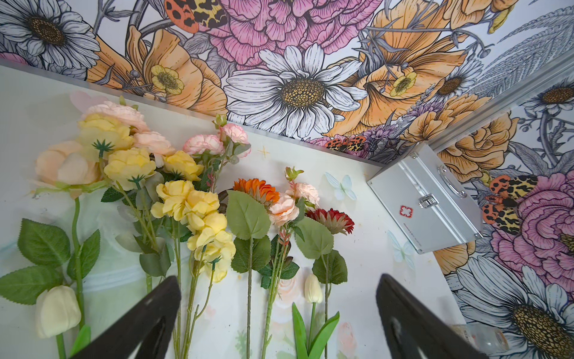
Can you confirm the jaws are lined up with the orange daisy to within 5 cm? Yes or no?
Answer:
no
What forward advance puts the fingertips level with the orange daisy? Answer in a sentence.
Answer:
Looking down the gripper's axis, the fingertips are behind the orange daisy by 23 cm.
